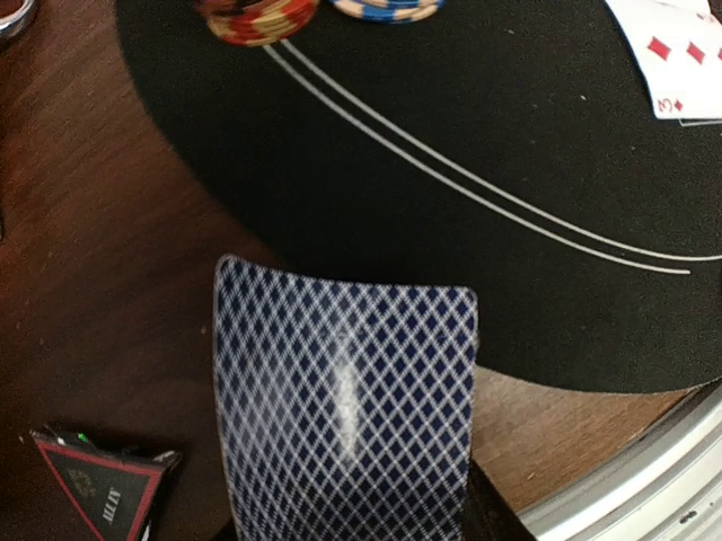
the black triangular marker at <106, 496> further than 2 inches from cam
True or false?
True.
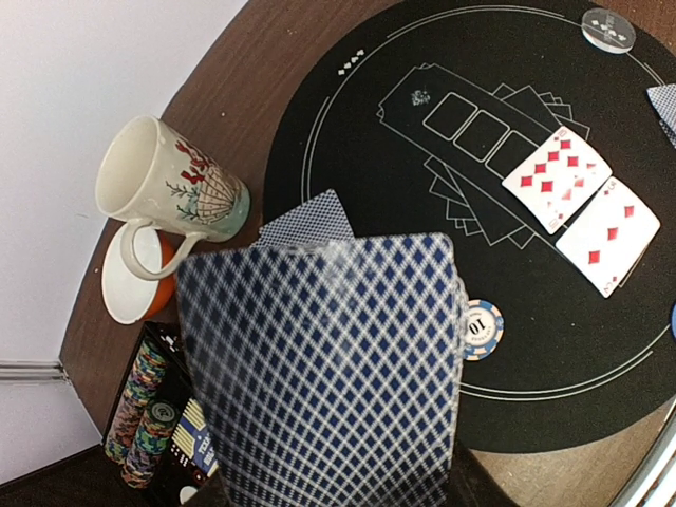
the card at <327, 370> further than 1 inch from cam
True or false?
True.
